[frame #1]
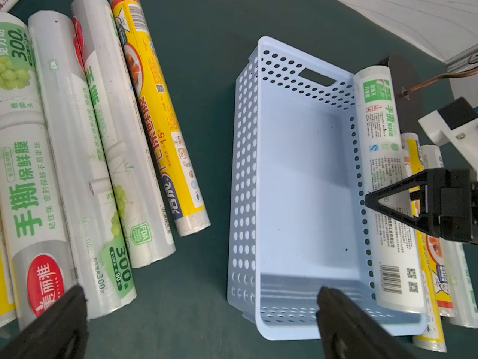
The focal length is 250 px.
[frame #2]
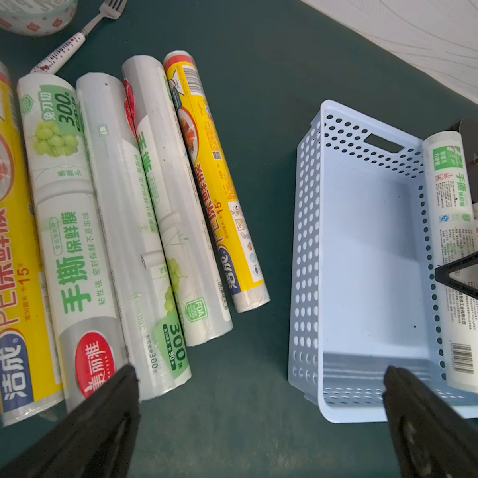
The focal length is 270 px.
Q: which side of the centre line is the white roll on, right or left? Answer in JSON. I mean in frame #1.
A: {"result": "left"}
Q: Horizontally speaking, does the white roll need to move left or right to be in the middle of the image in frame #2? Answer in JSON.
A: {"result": "right"}
